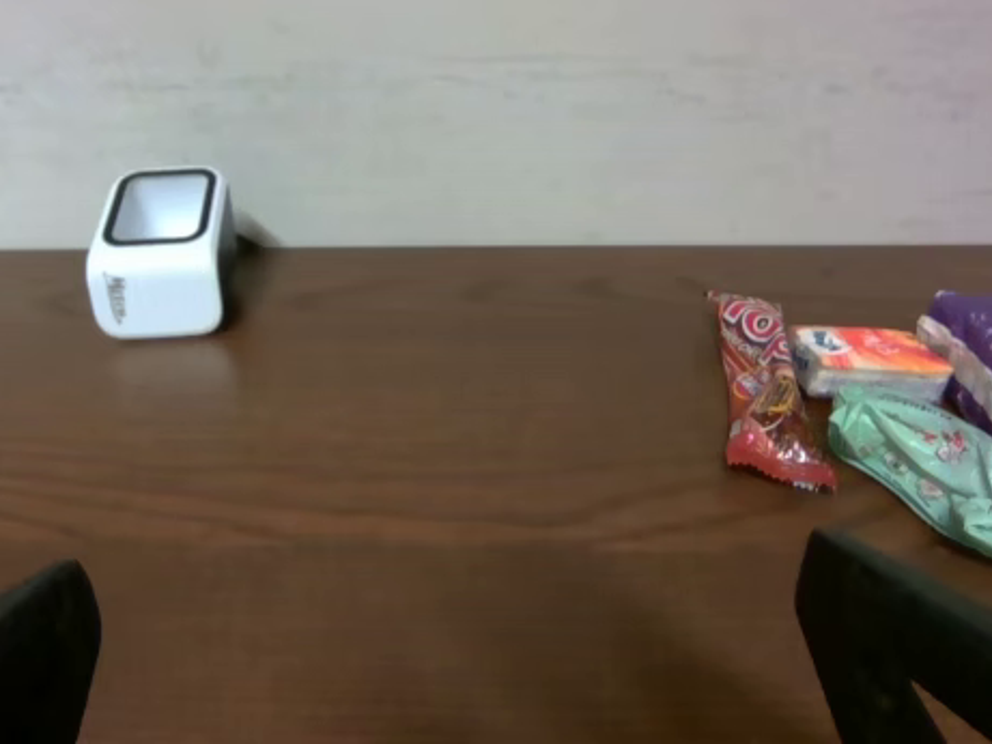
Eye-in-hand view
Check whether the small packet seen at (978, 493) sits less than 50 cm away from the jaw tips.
yes

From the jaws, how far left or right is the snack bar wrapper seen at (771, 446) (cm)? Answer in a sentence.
The left-right offset of the snack bar wrapper seen at (771, 446) with respect to the end effector is 16.8 cm right.

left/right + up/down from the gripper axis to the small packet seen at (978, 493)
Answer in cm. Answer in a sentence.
The alignment correction needed for the small packet seen at (978, 493) in the end effector's frame is 23.6 cm right and 10.8 cm down.

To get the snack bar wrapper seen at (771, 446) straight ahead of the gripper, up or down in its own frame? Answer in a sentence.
In the end effector's frame, pointing straight at the snack bar wrapper seen at (771, 446) requires the gripper to move down.

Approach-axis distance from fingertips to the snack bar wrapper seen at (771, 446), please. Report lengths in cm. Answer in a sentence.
In the pointing direction, the distance still to close between the jaws and the snack bar wrapper seen at (771, 446) is 22.3 cm.

